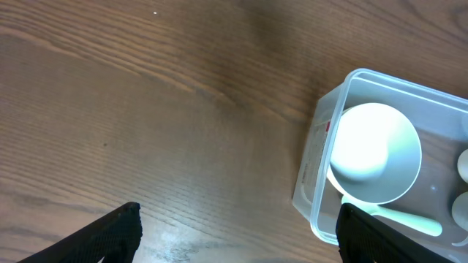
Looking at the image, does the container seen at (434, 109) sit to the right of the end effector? yes
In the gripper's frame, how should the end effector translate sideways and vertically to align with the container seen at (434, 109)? right 24.2 cm and down 3.0 cm
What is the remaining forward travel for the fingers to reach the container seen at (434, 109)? 19.9 cm
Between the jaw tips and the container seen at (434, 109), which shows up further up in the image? the container seen at (434, 109)
